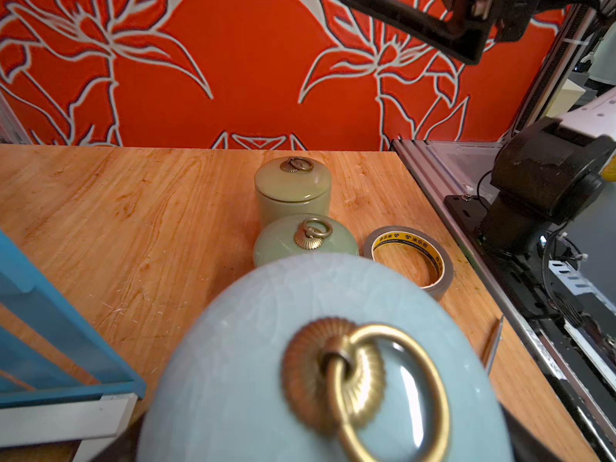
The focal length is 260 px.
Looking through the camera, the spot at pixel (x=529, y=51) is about 0.46 meters away.
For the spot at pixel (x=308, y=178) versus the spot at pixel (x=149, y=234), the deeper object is the spot at pixel (x=149, y=234).
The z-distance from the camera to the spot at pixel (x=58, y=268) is 0.28 meters.
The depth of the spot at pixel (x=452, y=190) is 0.42 meters.
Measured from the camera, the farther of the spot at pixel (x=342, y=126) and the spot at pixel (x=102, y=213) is the spot at pixel (x=342, y=126).
